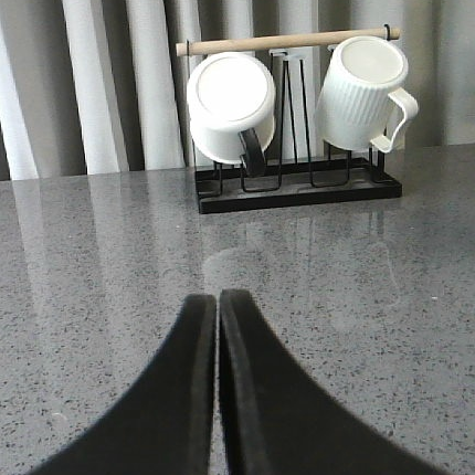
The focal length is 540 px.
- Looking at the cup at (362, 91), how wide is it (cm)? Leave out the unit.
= 9.6
